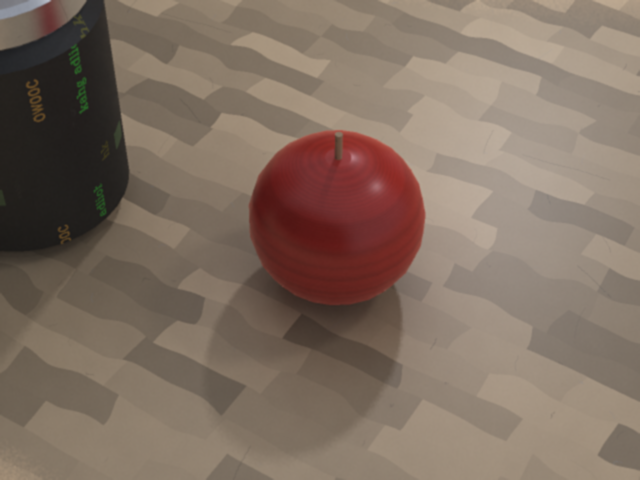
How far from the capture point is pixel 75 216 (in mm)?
426

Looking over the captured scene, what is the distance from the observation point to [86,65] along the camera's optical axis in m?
0.392

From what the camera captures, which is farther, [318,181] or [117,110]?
[117,110]

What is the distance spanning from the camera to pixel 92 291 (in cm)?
42.4

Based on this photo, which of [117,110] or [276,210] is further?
[117,110]

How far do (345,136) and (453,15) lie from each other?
162 mm

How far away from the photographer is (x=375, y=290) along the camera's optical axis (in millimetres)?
399

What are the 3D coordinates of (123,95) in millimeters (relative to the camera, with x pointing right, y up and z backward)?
(-82, 60, -498)

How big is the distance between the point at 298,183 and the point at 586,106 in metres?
0.165

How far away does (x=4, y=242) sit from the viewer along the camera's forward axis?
425mm

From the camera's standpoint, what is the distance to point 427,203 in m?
0.456

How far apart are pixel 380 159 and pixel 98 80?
0.099 meters

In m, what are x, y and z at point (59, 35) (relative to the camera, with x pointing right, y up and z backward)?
(-0.083, 0.065, -0.379)

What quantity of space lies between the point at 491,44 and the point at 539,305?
0.150m

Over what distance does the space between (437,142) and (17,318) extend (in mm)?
179

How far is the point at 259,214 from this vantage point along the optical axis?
39.5 centimetres

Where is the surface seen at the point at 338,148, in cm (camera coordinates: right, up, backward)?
(0.6, 3.0, -38.6)

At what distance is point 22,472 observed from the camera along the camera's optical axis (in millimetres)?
372

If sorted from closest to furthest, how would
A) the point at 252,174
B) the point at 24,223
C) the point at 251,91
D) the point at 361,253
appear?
the point at 361,253, the point at 24,223, the point at 252,174, the point at 251,91

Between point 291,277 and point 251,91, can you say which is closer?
point 291,277

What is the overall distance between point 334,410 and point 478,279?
0.255 ft

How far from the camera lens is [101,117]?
41.2 centimetres

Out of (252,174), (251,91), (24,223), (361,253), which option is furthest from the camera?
(251,91)
